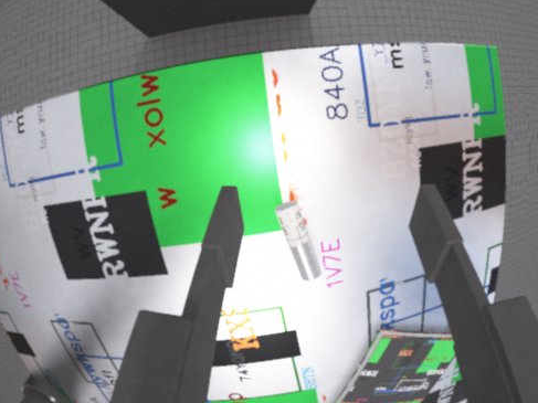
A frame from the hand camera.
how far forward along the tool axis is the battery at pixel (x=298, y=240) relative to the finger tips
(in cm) 6.2
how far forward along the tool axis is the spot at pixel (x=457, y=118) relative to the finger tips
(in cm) 13.9
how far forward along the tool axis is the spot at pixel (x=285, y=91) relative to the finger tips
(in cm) 12.4
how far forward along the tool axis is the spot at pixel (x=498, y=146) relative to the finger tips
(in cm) 13.7
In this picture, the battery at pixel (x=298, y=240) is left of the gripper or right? left
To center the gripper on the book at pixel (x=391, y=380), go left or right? right
